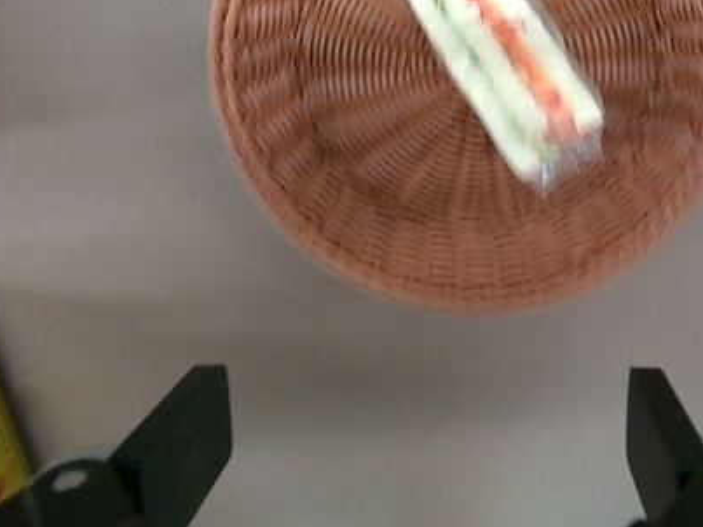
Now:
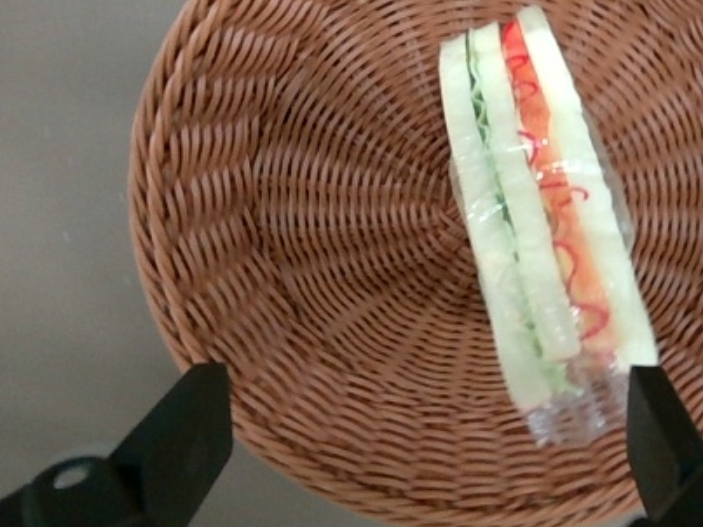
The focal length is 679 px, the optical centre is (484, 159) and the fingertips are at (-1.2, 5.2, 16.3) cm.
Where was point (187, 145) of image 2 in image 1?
[254, 102]
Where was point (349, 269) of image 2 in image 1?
[400, 148]
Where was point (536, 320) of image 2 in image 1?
[515, 115]
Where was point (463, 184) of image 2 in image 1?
[442, 49]
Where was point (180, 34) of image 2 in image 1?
[217, 25]
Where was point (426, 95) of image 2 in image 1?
[402, 0]
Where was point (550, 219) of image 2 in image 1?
[504, 47]
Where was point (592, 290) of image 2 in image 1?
[543, 81]
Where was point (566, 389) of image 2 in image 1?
[547, 148]
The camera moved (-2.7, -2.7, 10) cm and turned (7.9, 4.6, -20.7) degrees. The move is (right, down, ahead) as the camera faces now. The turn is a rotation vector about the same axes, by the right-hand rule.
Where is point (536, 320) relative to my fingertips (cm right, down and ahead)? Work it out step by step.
In image 1: (515, 115)
Lens distortion: small
With the camera's turn undone = (515, 115) rotated by (-7.9, -4.6, 20.7) degrees = (458, 211)
Shift in y = 211 - 320 = -109 px
Pixels from centre = 211 - 159 = 52 px
Depth = (focal length * move down - pixels from centre * move ahead) / shift = (679 * (-2.7) - 52 * 10) / (-109) = (-1833.3 - 520) / (-109) = -2353.3 / (-109) = 21.6 cm
Right of the camera = (x - centre x) * depth / focal length = (536 - 484) * 21.6 / 679 = 1.7 cm
Down from the camera = (y - centre y) * depth / focal length = (320 - 159) * 21.6 / 679 = 5.1 cm
Offset = (right, down, depth) - fingertips = (1.7, 5.1, 21.6) - (-1.2, 5.2, 16.3) = (2.9, -0.1, 5.3) cm
Between the fingers? no
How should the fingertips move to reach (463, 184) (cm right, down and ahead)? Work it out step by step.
In image 1: (442, 49)
Lens distortion: small
With the camera's turn undone = (442, 49) rotated by (-7.9, -4.6, 20.7) degrees = (414, 124)
Shift in y = 124 - 184 = -60 px
Pixels from centre = 124 - 159 = -35 px
Depth = (focal length * move down - pixels from centre * move ahead) / shift = (679 * (-2.7) - (-35) * 10) / (-60) = (-1833.3 - (-350)) / (-60) = -1483.3 / (-60) = 24.7 cm
Right of the camera = (x - centre x) * depth / focal length = (463 - 484) * 24.7 / 679 = -0.8 cm
Down from the camera = (y - centre y) * depth / focal length = (184 - 159) * 24.7 / 679 = 0.9 cm
Offset = (right, down, depth) - fingertips = (-0.8, 0.9, 24.7) - (-1.2, 5.2, 16.3) = (0.4, -4.3, 8.4) cm
Between the fingers? no
